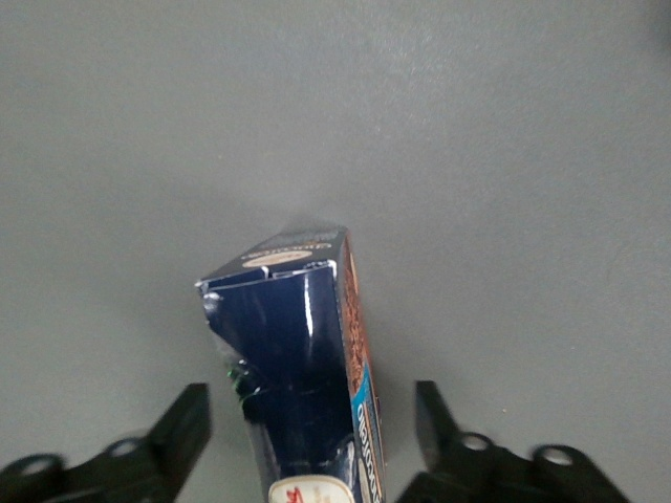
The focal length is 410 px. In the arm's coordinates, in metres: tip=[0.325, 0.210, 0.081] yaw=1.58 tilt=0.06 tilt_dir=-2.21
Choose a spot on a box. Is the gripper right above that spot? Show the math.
Box: at (283, 308)
Spot straight below the gripper: (308, 387)
Error right in the picture ≈ -0.002 m
Error up in the picture ≈ 0.043 m
Picture right, in the arm's axes = (cos(yaw), sin(yaw)) = (cos(1.58), sin(1.58)) = (-0.009, 1.000)
Picture up, in the arm's axes = (-sin(yaw), cos(yaw)) = (-1.000, -0.009)
Move = error right × picture right + error up × picture up = -0.002 × (-0.009, 1.000) + 0.043 × (-1.000, -0.009) = (-0.043, -0.002) m
Target = tip + move = (0.325, 0.210) + (-0.043, -0.002) = (0.282, 0.208) m
Distance to move = √((-0.043)² + (-0.002)²) = 0.043 m
Lined up (within 0.02 m)? 0.043 ≥ 0.02, so no
